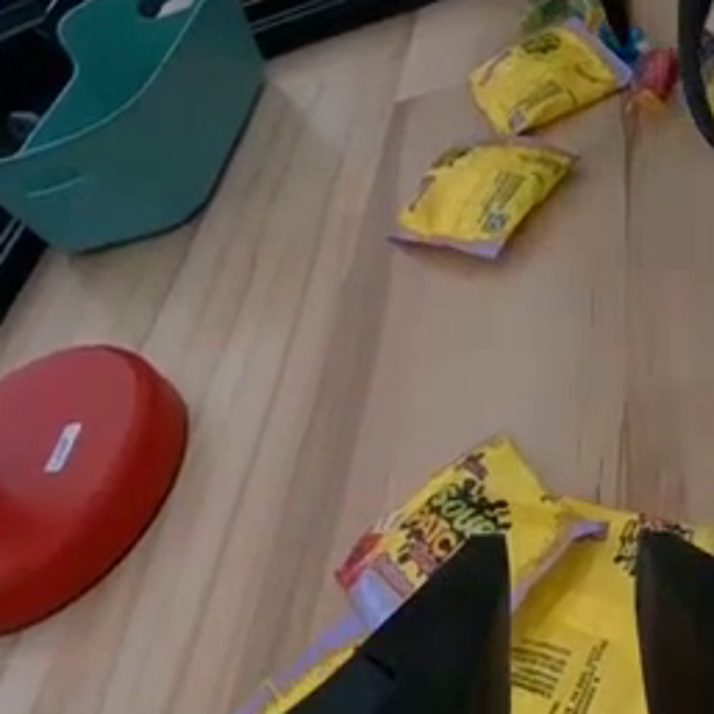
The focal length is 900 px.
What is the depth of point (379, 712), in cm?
6.4
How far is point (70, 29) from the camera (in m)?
0.616
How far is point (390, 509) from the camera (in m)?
0.338
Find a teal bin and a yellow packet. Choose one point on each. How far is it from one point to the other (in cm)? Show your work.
Teal bin: at (112, 173), depth ≈ 50.0 cm
Yellow packet: at (557, 70), depth ≈ 47.4 cm
Gap in the image plane ≈ 25.0 cm
Depth gap = 50.0 − 47.4 = 2.6 cm
Distance = √(gap in the image plane² + depth gap²) = √(25.0² + 2.6²) = 25.1 cm
